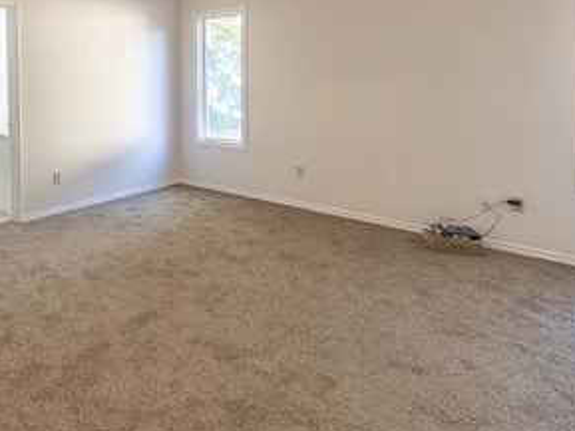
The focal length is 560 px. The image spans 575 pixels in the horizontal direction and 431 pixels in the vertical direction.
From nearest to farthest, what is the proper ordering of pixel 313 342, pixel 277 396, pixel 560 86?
pixel 277 396, pixel 313 342, pixel 560 86

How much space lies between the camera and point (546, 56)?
14.4 ft

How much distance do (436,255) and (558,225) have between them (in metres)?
0.86

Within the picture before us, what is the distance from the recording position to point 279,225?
5.30m

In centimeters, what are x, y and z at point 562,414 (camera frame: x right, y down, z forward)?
(109, 81, 259)

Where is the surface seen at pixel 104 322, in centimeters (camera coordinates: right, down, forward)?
(-105, 61, 311)

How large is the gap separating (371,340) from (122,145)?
4039mm

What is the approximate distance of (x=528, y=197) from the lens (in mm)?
4646

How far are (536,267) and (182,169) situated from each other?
411cm

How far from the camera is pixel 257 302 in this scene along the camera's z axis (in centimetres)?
353

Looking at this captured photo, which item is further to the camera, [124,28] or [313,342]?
[124,28]

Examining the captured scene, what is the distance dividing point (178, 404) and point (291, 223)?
311 cm

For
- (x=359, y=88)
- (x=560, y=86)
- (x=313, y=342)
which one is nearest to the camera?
(x=313, y=342)

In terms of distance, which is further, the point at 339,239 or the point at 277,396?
the point at 339,239

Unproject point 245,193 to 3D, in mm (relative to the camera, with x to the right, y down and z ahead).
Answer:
(-508, -254, 6394)

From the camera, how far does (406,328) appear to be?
330 centimetres

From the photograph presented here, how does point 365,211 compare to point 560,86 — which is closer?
point 560,86

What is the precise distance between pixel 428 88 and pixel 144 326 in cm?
320

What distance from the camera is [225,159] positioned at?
21.4ft

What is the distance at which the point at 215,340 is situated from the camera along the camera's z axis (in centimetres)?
300

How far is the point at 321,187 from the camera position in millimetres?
5800

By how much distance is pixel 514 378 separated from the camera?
2851 millimetres

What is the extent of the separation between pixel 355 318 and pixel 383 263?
1054mm
